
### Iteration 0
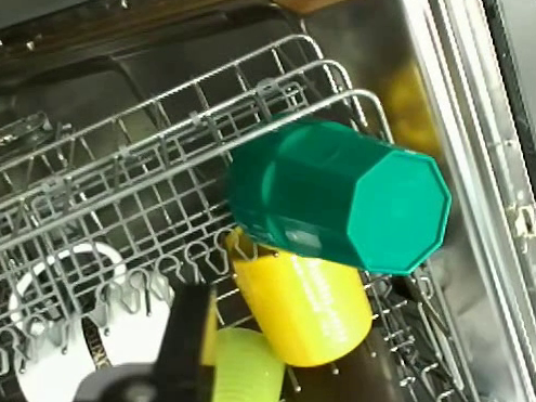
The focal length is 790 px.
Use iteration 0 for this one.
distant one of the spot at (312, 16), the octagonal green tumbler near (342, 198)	spot at (312, 16)

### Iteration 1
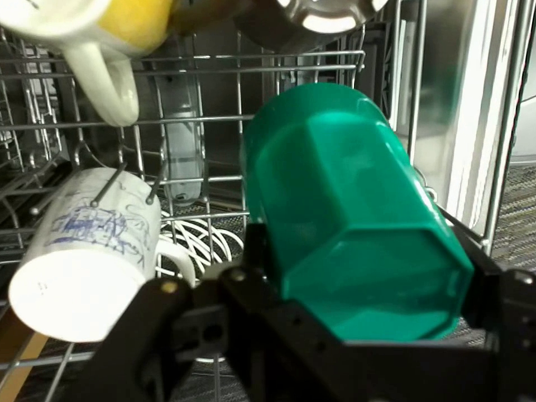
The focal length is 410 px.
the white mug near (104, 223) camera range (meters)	0.27
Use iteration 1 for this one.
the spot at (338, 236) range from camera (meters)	0.13
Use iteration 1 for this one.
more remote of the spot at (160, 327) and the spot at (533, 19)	spot at (533, 19)
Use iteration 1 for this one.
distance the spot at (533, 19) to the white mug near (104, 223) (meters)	0.40
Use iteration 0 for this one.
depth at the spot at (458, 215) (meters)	0.70
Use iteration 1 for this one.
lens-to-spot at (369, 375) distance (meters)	0.07
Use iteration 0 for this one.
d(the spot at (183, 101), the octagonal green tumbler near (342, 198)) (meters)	0.21
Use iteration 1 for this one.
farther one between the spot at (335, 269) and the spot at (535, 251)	spot at (535, 251)
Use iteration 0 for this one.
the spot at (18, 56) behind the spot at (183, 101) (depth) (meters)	0.26
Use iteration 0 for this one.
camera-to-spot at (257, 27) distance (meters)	0.67
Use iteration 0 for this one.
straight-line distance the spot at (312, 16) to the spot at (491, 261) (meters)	0.27
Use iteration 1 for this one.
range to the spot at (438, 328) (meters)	0.14
